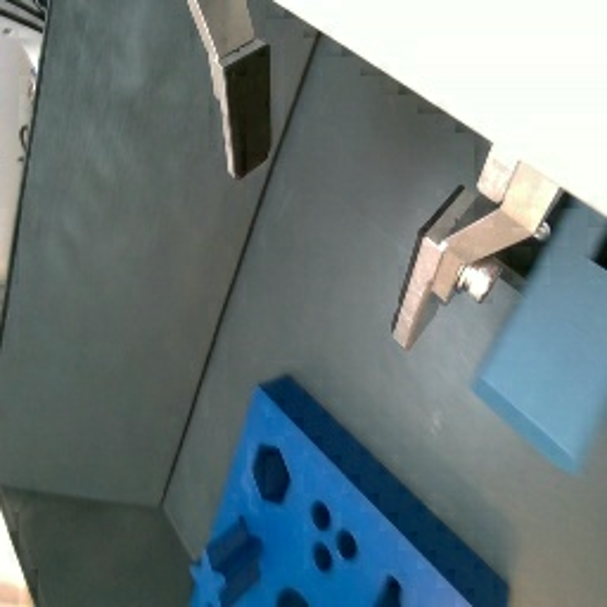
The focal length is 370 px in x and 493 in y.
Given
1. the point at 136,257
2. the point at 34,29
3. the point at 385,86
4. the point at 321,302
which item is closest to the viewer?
the point at 385,86

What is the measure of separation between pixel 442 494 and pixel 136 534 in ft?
1.255

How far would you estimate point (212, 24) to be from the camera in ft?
0.442

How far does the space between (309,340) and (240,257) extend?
109 mm

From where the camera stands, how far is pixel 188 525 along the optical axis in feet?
1.568

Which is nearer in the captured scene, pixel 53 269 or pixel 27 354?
pixel 53 269

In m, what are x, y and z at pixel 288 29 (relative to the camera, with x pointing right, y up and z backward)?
(-0.008, 0.191, -0.339)

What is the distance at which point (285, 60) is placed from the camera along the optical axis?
13.67 inches

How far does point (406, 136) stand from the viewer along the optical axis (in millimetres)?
309

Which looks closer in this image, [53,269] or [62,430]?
[53,269]

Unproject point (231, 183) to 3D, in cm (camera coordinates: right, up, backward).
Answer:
(-6.6, 9.3, -37.6)

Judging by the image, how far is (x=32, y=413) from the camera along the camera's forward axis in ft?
1.389

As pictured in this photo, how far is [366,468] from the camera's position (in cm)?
31.5

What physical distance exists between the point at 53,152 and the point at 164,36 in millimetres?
131

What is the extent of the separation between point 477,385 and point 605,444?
0.129 meters

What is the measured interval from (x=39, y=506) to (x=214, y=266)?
1.054ft

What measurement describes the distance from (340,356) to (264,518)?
5.20 inches

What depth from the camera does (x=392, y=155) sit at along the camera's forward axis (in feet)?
1.036

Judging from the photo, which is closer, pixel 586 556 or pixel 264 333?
pixel 586 556

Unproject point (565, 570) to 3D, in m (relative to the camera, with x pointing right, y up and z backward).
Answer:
(0.188, -0.139, -0.258)

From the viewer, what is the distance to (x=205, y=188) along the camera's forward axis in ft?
1.224

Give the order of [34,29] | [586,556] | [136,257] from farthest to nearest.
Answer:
1. [34,29]
2. [136,257]
3. [586,556]

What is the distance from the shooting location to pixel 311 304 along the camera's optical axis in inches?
14.36
